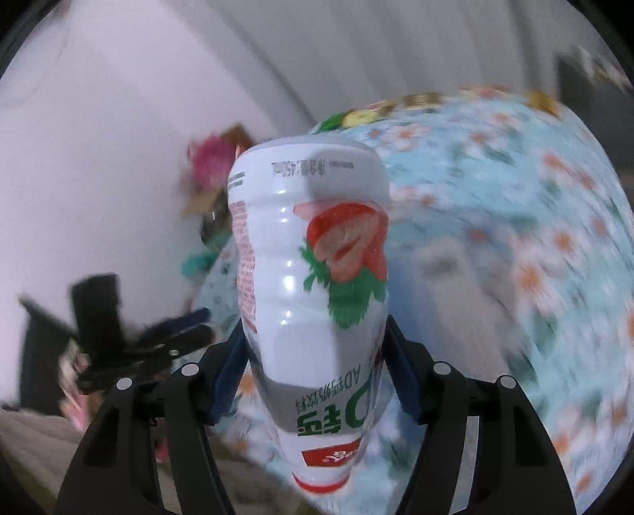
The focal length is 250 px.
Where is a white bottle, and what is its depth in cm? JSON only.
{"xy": [309, 201], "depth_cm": 7.3}
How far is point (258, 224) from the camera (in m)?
0.077
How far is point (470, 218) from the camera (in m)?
0.189
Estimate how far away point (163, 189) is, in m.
1.196
